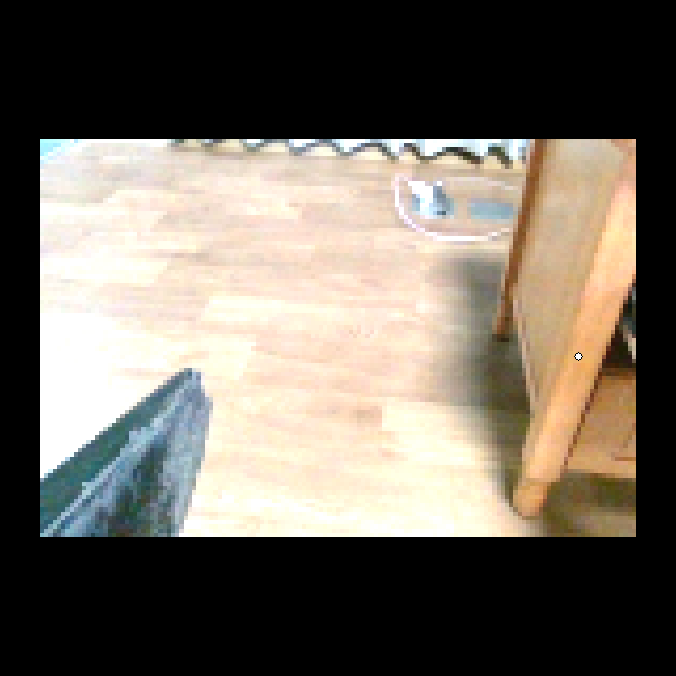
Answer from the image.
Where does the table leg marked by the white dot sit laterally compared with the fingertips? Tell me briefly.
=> Around 19.5 centimeters right.
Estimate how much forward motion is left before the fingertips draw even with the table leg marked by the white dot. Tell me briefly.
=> About 32.3 centimeters, forward only.
